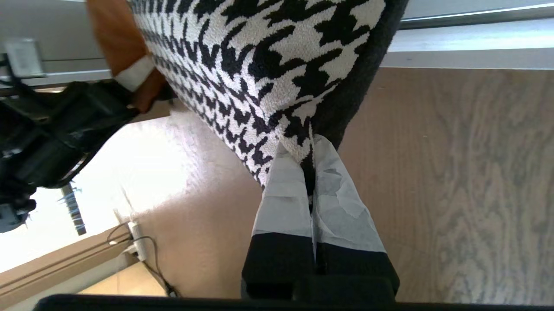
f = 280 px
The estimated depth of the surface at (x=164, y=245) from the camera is 116.2 centimetres.
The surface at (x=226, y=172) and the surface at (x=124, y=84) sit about 31.4 centimetres from each other.
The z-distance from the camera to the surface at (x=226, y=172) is 62.0 centimetres.
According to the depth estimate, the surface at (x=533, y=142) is 24.1 centimetres from the camera.
